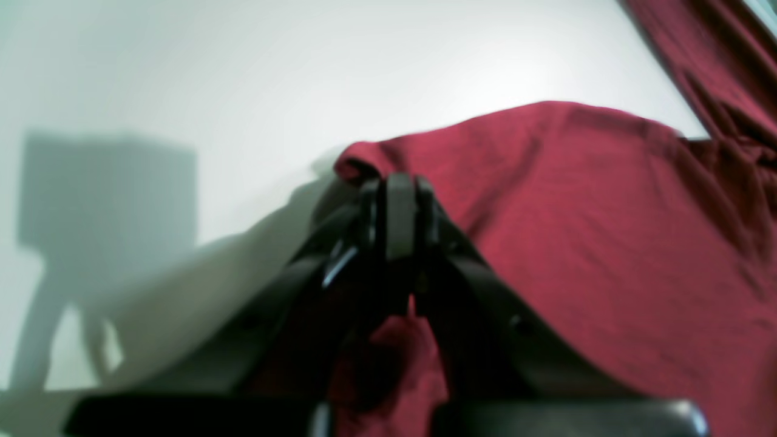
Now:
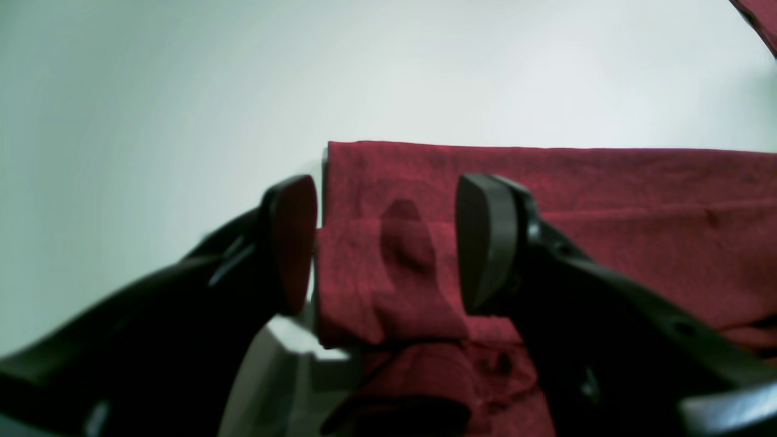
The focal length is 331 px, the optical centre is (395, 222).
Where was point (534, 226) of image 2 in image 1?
on the gripper
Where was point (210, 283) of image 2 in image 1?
on the gripper
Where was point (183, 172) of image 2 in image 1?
out of view
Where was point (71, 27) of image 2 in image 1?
out of view
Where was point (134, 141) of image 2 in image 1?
out of view
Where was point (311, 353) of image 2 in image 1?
out of view
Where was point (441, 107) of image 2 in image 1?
out of view
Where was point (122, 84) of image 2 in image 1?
out of view
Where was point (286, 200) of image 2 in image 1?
on the gripper
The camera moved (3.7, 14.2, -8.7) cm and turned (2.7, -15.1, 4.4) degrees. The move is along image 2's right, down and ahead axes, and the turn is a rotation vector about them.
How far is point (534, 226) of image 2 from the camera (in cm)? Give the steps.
In image 1: it moves with the camera, so can't triangulate
Estimated depth ≈ 7.8 cm
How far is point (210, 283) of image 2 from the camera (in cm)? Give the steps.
In image 1: it moves with the camera, so can't triangulate
Estimated depth ≈ 6.5 cm
